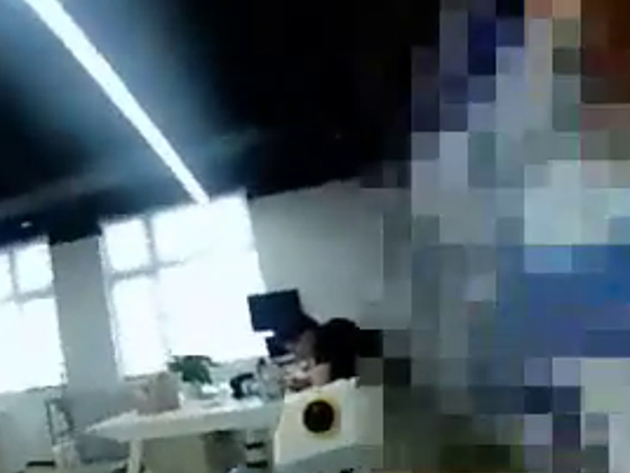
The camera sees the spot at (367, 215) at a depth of 529.0 cm.
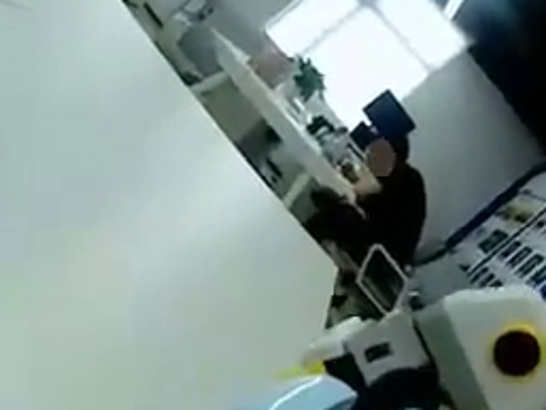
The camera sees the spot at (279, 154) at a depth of 433.7 cm.
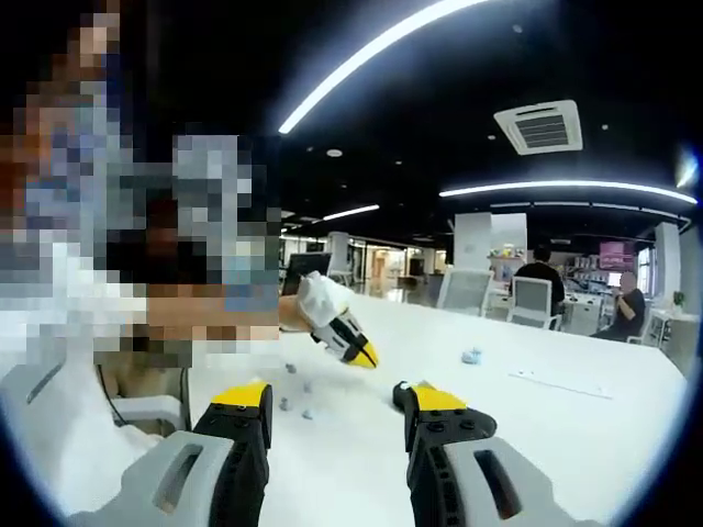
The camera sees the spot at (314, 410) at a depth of 31.2 cm.
